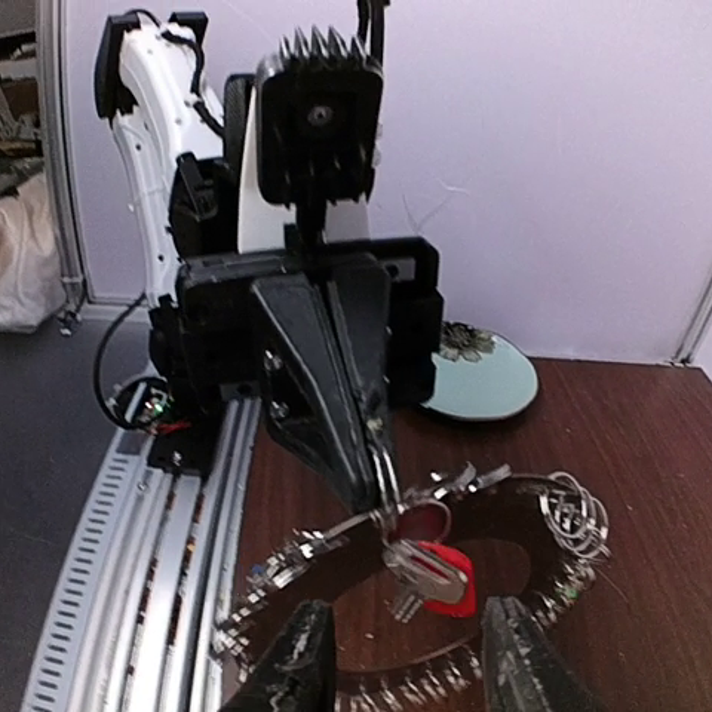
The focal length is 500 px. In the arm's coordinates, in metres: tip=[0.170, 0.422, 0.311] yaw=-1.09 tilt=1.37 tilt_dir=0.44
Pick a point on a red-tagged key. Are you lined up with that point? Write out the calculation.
Red-tagged key: pixel (435, 567)
Spot straight below the gripper: below the picture
Offset right in the picture ≈ 0.011 m
Offset up in the picture ≈ 0.025 m
Picture right, in the arm's axes = (cos(yaw), sin(yaw)) = (cos(-1.09), sin(-1.09)) = (0.462, -0.887)
Picture up, in the arm's axes = (-sin(yaw), cos(yaw)) = (0.887, 0.462)
Move = offset right · picture right + offset up · picture up = 0.011 · (0.462, -0.887) + 0.025 · (0.887, 0.462) = (0.027, 0.002) m
Goal = tip + move = (0.170, 0.422) + (0.027, 0.002) = (0.197, 0.424) m
Length of the move = √(0.027² + 0.002²) = 0.027 m
Lined up (within 0.02 m)? 0.027 ≥ 0.02, so no
